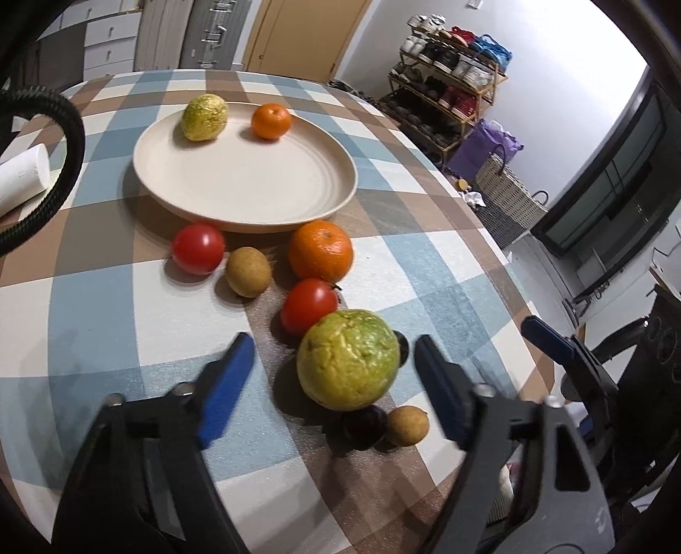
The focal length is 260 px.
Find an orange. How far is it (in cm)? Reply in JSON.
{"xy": [320, 249], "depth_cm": 16.9}
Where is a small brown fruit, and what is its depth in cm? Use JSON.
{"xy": [407, 422], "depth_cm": 13.3}
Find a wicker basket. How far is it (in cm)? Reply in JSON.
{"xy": [511, 210], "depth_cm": 101.8}
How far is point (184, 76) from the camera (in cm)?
34.6
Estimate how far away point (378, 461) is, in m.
0.131
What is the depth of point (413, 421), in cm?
13.4
